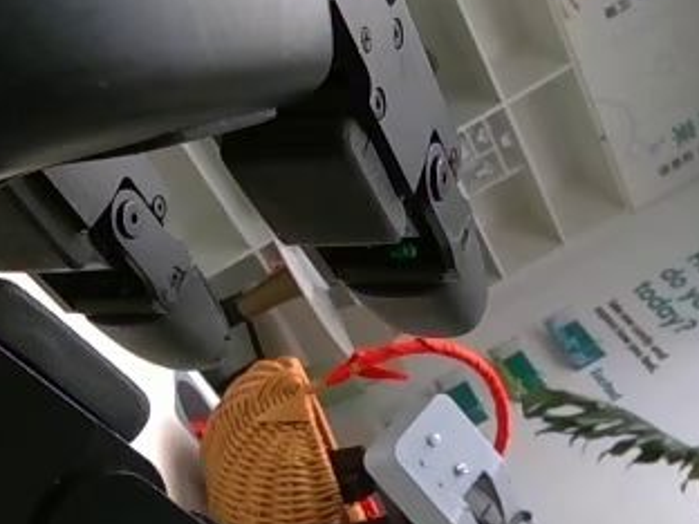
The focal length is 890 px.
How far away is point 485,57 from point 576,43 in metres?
0.394

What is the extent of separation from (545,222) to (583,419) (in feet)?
7.652

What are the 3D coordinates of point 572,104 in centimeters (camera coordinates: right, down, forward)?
(100.8, -71.2, 410.6)

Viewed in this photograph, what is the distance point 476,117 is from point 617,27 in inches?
27.32

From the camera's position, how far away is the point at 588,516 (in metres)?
3.104

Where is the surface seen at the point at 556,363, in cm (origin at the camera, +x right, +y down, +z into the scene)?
(87.1, 43.2, 374.5)

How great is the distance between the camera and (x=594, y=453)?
3299 mm

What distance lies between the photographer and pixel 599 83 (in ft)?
13.049

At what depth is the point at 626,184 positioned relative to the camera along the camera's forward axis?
421.1 cm

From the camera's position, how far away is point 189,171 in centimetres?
342.0

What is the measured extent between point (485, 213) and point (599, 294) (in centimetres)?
69.8

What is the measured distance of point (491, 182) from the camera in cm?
423.7

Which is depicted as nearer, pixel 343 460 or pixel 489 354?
pixel 343 460

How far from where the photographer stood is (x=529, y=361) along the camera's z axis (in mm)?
3833

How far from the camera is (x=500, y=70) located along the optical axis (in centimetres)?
406.5

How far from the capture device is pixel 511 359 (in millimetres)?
3902

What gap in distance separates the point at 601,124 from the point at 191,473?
3.723m

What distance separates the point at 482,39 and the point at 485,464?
147.18 inches

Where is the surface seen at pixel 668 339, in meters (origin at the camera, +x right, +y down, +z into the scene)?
(1.265, 0.309, 3.539)
